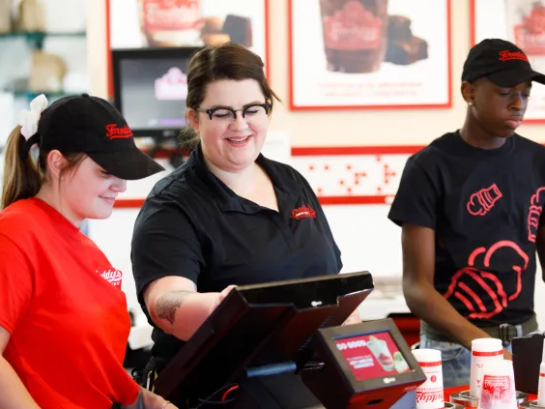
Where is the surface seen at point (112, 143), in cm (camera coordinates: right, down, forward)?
(-36, -14, 201)

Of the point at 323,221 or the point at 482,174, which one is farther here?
the point at 482,174

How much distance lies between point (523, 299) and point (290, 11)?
7.57 feet

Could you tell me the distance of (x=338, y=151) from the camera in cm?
473

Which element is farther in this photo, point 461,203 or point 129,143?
point 461,203

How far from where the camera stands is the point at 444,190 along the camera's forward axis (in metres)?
3.03

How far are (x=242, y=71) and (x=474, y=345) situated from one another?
0.92 metres

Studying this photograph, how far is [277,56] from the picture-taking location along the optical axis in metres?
4.75

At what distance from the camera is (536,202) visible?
3.08 m

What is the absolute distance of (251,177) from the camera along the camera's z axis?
2456 mm

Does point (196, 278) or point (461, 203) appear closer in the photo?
point (196, 278)

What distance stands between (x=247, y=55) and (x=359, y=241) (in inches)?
100

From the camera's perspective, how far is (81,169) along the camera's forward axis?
6.52ft

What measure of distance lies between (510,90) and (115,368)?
1.72 meters

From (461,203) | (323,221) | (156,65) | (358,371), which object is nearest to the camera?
(358,371)

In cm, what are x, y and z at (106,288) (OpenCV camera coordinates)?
(-39, 20, 207)

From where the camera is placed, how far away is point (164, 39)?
4.77 meters

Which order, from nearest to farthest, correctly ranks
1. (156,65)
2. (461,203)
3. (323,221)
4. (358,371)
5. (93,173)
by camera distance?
(358,371), (93,173), (323,221), (461,203), (156,65)

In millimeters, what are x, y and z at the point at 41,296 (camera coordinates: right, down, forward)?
(-492, 195, 1877)

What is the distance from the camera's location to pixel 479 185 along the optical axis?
9.94 feet

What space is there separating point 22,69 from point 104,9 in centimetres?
55

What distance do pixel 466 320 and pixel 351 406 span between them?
51.0 inches

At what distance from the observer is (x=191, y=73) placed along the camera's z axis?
7.77 ft
